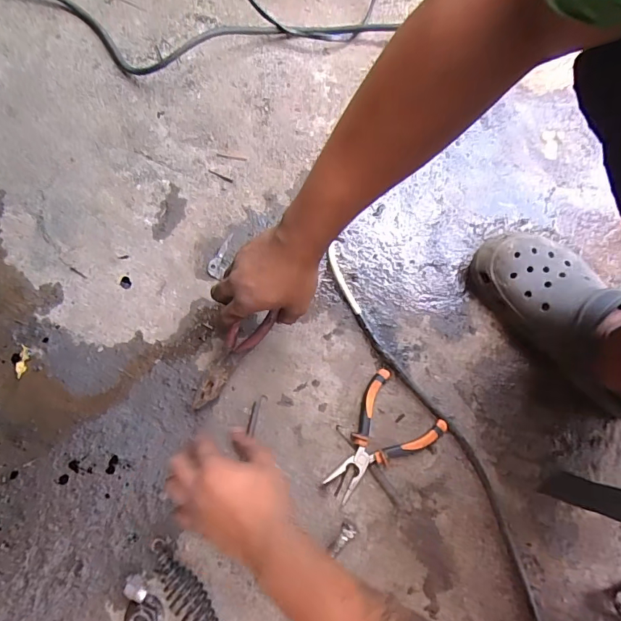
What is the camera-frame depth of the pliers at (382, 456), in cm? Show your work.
Edge pixels: (383, 367), (342, 506)
Actual span across the view ≈ 16.3 cm
Span in pixels = √((383 - 342)² + (506 - 367)²) = 145 px
Focal length ≈ 430 px
Distance from the camera = focal length × actual span / span in pixels = 430 × 16.3 / 145 = 48.3 cm
